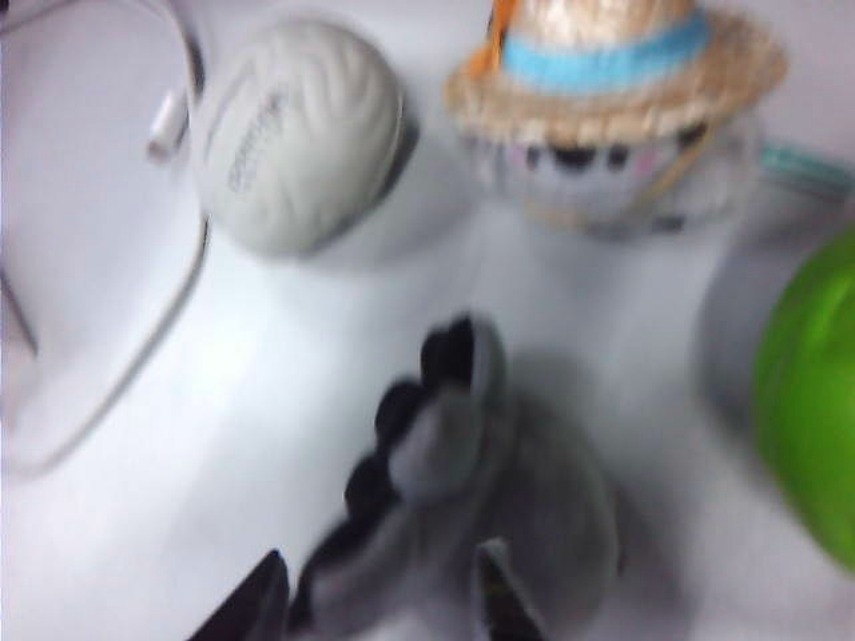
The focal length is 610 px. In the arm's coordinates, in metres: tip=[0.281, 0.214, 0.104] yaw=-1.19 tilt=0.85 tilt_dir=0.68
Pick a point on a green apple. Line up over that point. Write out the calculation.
Green apple: at (806, 357)
Where the gripper would land: (378, 554)
Offset right in the picture ≈ 0.066 m
Offset up in the picture ≈ 0.032 m
Picture right, in the arm's axes = (cos(yaw), sin(yaw)) = (cos(-1.19), sin(-1.19)) = (0.372, -0.928)
Picture up, in the arm's axes = (-sin(yaw), cos(yaw)) = (0.928, 0.372)
Move = offset right · picture right + offset up · picture up = 0.066 · (0.372, -0.928) + 0.032 · (0.928, 0.372) = (0.054, -0.049) m
Target = tip + move = (0.281, 0.214) + (0.054, -0.049) = (0.335, 0.165) m
Distance to move = √(0.054² + (-0.049)²) = 0.073 m
Lined up before moving (within 0.02 m)? 0.073 ≥ 0.02, so no
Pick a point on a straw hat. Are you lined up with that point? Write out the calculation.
Straw hat: at (568, 72)
Where the gripper would land: (378, 554)
Offset right in the picture ≈ 0.031 m
Offset up in the picture ≈ 0.090 m
Picture right, in the arm's axes = (cos(yaw), sin(yaw)) = (cos(-1.19), sin(-1.19)) = (0.372, -0.928)
Picture up, in the arm's axes = (-sin(yaw), cos(yaw)) = (0.928, 0.372)
Move = offset right · picture right + offset up · picture up = 0.031 · (0.372, -0.928) + 0.090 · (0.928, 0.372) = (0.095, 0.005) m
Target = tip + move = (0.281, 0.214) + (0.095, 0.005) = (0.376, 0.219) m
Distance to move = √(0.095² + 0.005²) = 0.095 m
Lined up (within 0.02 m)? 0.095 ≥ 0.02, so no
